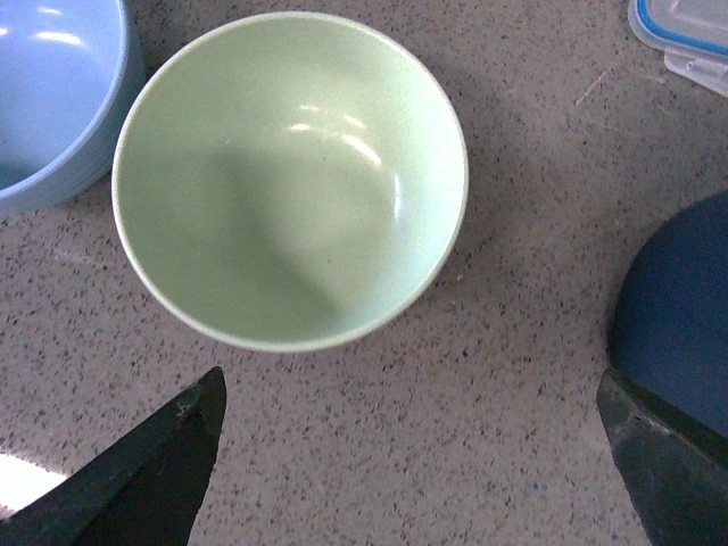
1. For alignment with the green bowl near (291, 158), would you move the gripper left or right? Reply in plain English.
Pretty sure it's left.
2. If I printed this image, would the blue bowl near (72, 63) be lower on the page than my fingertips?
No.
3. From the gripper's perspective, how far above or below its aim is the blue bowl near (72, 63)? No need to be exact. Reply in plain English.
Just 5 cm up.
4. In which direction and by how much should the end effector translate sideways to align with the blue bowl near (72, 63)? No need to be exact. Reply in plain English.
Just about 16 cm left.
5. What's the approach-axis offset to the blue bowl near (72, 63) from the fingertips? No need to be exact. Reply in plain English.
I'd say 18 cm.
